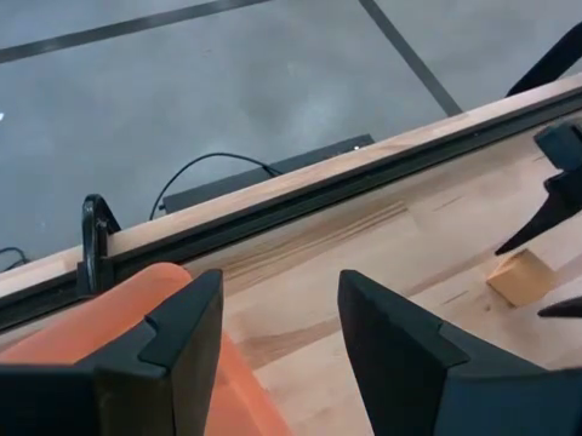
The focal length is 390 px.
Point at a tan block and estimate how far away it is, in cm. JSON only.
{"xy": [521, 279], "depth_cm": 30.2}
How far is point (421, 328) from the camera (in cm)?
7.2
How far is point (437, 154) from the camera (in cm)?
37.0
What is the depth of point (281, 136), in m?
1.451
